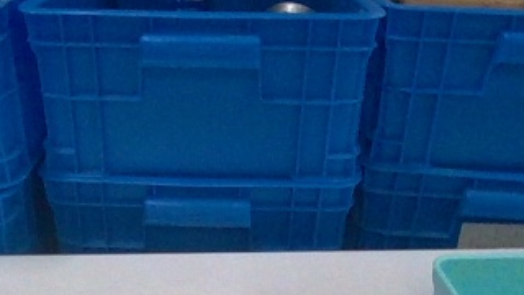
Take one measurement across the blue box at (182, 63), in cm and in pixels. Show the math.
Actual size ≈ 29.0 cm
Edges: (38, 63), (367, 63)
Size in pixels = 367 − 38 = 329 px
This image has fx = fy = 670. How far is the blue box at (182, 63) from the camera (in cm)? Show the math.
Distance = focal length × actual size / size in pixels = 670 × 29.0 / 329 = 59.1 cm
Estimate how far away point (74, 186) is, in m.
0.641
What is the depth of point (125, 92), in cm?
59.5
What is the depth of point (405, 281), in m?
0.580
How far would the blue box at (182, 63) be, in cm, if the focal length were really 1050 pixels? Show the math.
Distance = focal length × actual size / size in pixels = 1050 × 29.0 / 329 = 92.6 cm
